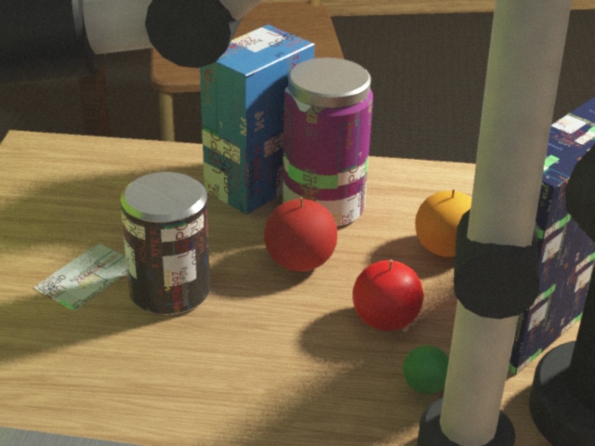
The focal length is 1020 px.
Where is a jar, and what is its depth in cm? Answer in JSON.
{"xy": [327, 136], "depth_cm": 96.1}
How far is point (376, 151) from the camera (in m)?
2.886
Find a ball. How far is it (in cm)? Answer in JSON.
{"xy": [426, 369], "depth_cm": 82.0}
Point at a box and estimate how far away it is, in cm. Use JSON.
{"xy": [248, 116], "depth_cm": 98.1}
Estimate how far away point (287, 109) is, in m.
0.973
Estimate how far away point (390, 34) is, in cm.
351.1
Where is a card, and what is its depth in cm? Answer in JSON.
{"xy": [85, 277], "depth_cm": 95.7}
